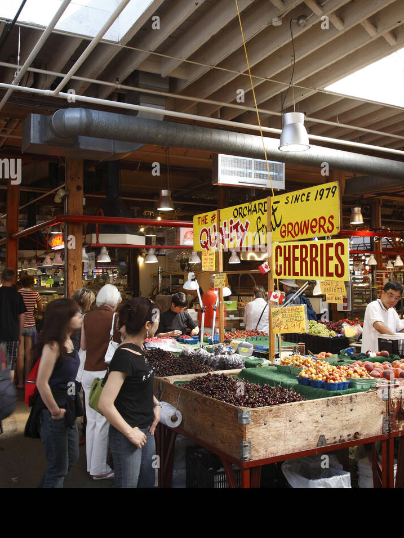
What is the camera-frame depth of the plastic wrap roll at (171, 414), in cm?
401.2
